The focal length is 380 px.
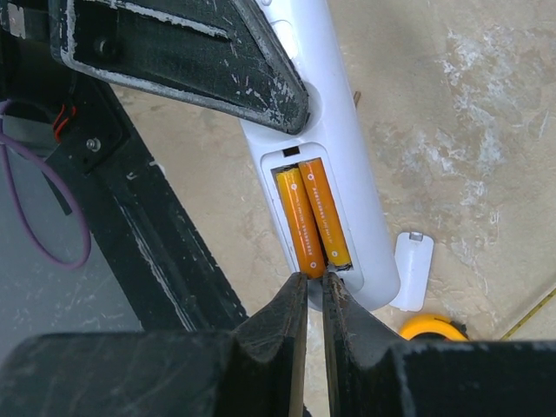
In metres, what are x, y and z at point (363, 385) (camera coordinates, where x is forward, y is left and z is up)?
(0.046, -0.011, -0.022)

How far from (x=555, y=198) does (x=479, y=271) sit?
0.240 feet

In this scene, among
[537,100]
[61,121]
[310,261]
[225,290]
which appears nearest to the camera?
[310,261]

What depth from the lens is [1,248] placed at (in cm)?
46.9

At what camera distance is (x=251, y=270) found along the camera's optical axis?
339 mm

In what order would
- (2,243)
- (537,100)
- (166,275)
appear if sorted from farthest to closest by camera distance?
(2,243), (166,275), (537,100)

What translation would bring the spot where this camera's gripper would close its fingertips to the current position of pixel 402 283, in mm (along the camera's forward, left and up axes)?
(134, -81, -30)

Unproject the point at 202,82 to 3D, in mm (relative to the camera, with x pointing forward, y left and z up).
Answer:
(130, 25, 42)

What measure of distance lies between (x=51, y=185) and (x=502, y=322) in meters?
0.45

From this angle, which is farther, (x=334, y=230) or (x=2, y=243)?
(x=2, y=243)

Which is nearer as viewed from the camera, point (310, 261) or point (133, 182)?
point (310, 261)

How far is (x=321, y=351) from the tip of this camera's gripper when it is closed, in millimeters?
195

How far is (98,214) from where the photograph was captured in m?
0.41

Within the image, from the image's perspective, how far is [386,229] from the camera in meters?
0.14

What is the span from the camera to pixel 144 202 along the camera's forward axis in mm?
386

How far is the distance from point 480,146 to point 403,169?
58 millimetres

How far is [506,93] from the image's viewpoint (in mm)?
253

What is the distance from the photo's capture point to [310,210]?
141 mm

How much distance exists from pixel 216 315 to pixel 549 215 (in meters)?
0.29

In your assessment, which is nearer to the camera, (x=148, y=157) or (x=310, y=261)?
(x=310, y=261)

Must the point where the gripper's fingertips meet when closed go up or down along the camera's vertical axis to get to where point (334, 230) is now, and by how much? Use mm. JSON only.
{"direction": "up", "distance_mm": 20}

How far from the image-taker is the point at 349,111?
5.12 inches

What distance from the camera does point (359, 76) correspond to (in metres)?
0.30

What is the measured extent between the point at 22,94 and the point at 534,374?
1.449ft

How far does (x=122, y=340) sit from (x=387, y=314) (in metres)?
0.28

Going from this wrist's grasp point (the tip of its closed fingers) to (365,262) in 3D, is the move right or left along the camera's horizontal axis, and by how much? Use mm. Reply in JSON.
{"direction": "right", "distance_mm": 18}

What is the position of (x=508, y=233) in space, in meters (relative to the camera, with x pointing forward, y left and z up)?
(0.254, -0.166, -0.018)
